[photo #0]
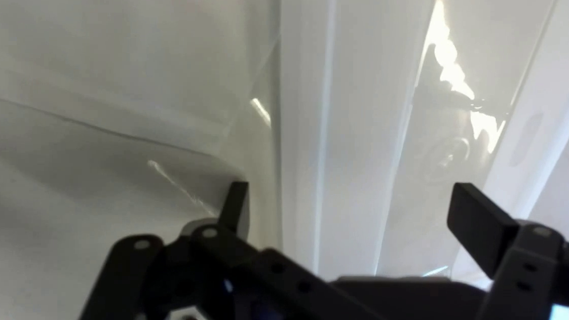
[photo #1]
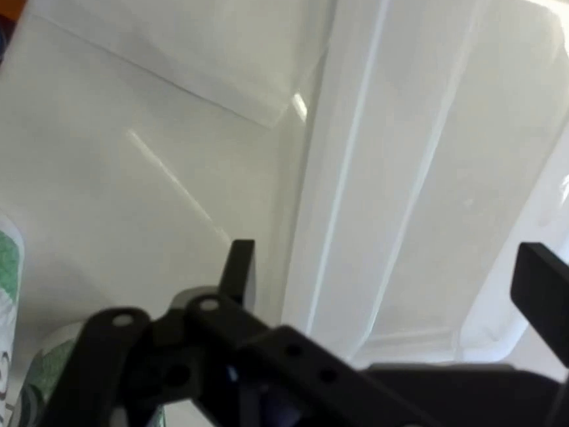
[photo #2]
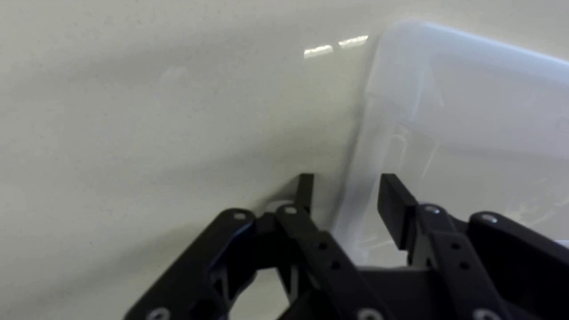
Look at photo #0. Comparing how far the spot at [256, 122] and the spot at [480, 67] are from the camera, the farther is the spot at [480, 67].
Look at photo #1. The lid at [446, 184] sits 0.234 m from the camera.
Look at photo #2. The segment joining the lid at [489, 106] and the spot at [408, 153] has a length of 0.054 m.
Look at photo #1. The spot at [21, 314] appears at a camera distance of 0.233 m.
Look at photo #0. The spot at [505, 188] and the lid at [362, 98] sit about 0.138 m from each other.
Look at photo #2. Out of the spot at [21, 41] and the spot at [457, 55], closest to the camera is the spot at [21, 41].
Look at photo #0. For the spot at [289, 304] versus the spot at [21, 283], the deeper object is the spot at [21, 283].
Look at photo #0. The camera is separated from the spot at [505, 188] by 0.234 m.
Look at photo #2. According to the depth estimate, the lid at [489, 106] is 0.185 m from the camera.
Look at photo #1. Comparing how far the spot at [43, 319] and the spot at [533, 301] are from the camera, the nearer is the spot at [533, 301].
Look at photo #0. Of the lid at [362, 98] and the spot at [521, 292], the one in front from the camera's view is the spot at [521, 292].
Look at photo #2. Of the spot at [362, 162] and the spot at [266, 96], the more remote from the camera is the spot at [362, 162].
